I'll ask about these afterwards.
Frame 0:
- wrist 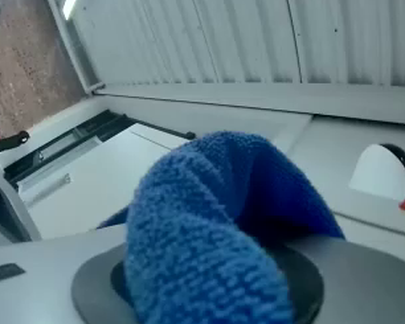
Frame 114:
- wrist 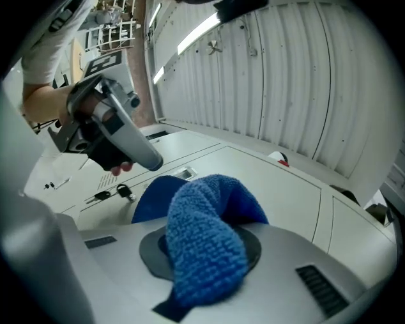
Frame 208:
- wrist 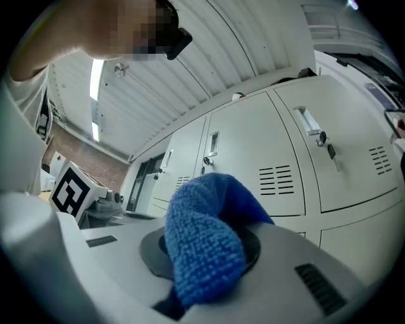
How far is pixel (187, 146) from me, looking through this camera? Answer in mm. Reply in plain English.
Measured from the camera, pixel (187, 146) is 439 millimeters away.
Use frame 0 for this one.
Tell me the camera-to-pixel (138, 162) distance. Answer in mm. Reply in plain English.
The estimated depth of pixel (138, 162) from the camera is 298 millimeters.
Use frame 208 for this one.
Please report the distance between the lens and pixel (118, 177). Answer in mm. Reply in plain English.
The range from the camera to pixel (118, 177) is 3306 millimeters.
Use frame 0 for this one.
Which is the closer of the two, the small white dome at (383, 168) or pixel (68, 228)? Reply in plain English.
The nearer to the camera, of the small white dome at (383, 168) and pixel (68, 228), is the small white dome at (383, 168).
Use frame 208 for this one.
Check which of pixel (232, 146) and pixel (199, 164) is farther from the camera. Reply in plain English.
From the camera's viewpoint, the farther of pixel (232, 146) and pixel (199, 164) is pixel (199, 164).
